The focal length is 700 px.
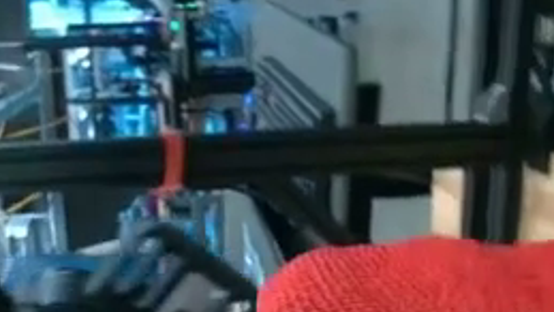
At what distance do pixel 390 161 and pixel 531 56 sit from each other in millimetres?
150

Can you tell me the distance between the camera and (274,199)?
602 mm

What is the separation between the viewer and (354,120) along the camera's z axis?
3.179 feet

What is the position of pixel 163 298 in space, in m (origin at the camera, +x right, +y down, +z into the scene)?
(-0.036, 0.045, 0.216)

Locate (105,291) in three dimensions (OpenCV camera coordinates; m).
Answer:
(-0.056, 0.044, 0.219)

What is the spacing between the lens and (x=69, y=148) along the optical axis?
55.9 cm

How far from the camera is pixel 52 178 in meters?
0.556

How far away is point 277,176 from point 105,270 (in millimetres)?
377

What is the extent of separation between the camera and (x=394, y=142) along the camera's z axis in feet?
1.997

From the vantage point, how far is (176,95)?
3680mm

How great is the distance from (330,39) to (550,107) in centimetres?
46.1

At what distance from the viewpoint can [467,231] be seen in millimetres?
704

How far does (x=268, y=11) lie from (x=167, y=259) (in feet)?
4.121

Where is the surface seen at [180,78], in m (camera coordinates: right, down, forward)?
(-0.517, -0.404, 3.692)

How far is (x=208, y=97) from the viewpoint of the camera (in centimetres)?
371.9

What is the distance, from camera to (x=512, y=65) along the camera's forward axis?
627mm
